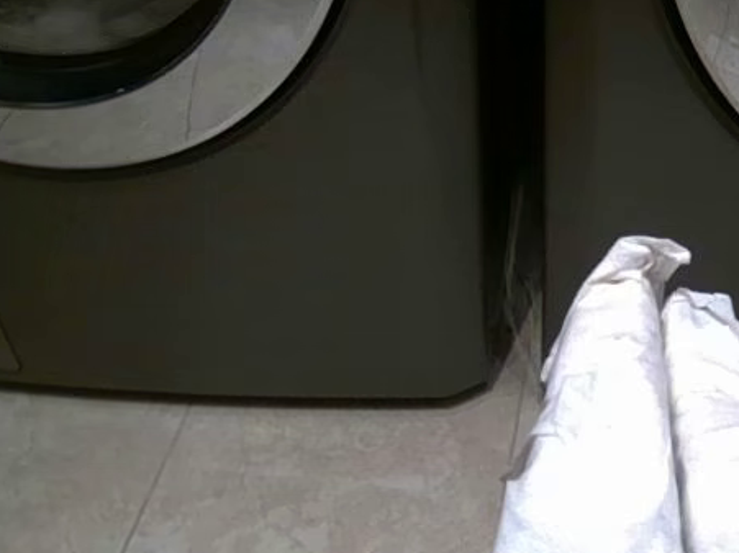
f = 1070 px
pixel (689, 113) camera distance: 80 cm.
pixel (372, 503) distance to camera: 105 cm.
pixel (48, 455) depth estimate: 115 cm.
dist pixel (372, 503) to pixel (48, 455): 35 cm.
pixel (38, 511) observed depth: 110 cm.
